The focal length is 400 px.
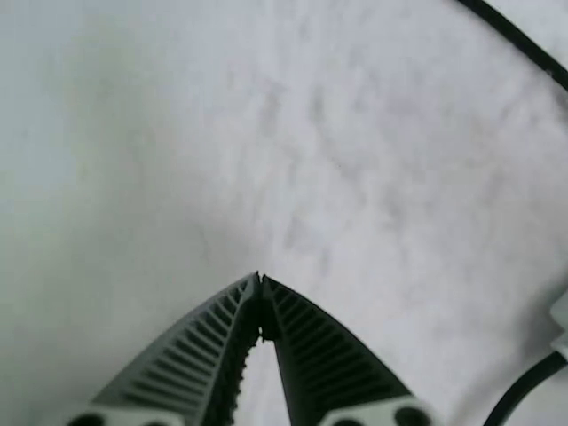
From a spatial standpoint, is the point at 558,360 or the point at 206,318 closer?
the point at 206,318

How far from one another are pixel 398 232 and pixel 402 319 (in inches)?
1.31

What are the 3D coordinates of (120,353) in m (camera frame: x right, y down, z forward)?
(-0.071, 0.060, 0.173)

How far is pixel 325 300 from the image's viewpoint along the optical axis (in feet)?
0.529

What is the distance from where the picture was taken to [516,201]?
153 mm

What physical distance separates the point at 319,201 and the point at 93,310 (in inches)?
4.34

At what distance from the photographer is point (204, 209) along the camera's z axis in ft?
0.570

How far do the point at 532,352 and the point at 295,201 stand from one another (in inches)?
4.12

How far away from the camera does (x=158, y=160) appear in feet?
0.591

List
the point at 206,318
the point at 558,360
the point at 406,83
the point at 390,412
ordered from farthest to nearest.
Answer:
the point at 406,83 → the point at 558,360 → the point at 206,318 → the point at 390,412

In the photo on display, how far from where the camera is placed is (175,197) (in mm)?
177

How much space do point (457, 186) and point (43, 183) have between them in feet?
0.603

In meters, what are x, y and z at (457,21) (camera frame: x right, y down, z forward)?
(0.070, -0.078, 0.164)

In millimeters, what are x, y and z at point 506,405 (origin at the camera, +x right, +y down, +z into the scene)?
(78, 68, 142)

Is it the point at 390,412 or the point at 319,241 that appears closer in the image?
the point at 390,412

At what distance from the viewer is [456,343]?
15.2cm

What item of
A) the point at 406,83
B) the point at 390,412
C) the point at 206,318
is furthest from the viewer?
the point at 406,83

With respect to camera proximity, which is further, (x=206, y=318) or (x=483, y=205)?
(x=483, y=205)

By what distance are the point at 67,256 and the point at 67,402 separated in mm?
63

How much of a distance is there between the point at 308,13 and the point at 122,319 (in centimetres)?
15.6

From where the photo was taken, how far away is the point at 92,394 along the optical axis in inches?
6.83

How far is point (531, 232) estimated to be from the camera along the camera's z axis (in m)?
0.151

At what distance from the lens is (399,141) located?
163mm
